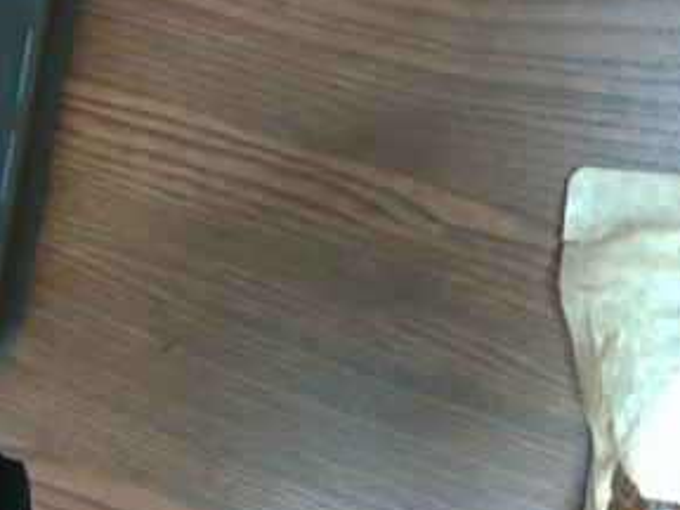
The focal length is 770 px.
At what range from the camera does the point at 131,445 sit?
338mm

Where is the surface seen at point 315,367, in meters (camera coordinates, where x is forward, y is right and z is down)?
(0.312, -0.009, 0.045)

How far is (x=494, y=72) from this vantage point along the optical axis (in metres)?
0.277

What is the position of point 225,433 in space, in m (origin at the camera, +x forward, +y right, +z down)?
(0.326, -0.047, 0.074)

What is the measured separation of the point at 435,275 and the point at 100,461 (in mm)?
170

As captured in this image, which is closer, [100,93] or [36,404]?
[100,93]

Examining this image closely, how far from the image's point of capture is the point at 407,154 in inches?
11.38

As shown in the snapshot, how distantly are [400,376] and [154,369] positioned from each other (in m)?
0.105

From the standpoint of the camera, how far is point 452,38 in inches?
10.96

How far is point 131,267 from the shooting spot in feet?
1.066

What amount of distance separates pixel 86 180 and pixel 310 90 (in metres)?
0.104

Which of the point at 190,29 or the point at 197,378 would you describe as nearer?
the point at 190,29

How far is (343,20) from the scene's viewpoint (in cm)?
28.7

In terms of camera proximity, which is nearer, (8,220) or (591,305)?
(591,305)

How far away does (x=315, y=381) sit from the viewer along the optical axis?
0.313 metres

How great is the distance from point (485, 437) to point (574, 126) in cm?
12.4

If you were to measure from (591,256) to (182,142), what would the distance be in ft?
0.539

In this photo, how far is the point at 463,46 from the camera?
0.278 meters

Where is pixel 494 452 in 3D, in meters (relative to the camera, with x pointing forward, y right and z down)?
(0.299, 0.060, 0.076)

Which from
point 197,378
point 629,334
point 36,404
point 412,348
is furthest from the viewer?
point 36,404

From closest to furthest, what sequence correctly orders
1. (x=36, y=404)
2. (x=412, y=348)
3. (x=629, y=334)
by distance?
(x=629, y=334) → (x=412, y=348) → (x=36, y=404)

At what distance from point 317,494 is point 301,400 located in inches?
1.59

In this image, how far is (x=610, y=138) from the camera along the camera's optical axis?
10.63 inches
